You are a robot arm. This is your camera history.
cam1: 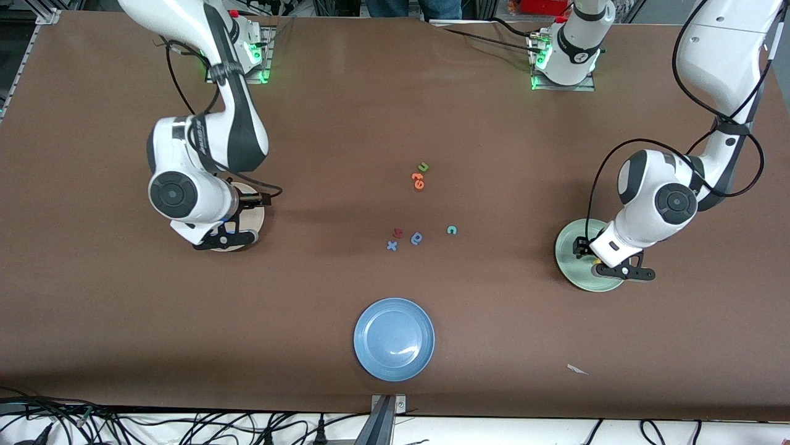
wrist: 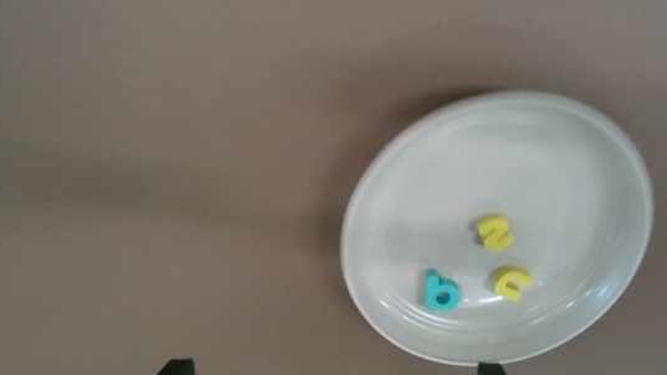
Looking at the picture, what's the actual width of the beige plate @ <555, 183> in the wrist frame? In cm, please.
My estimate is 19.9 cm.

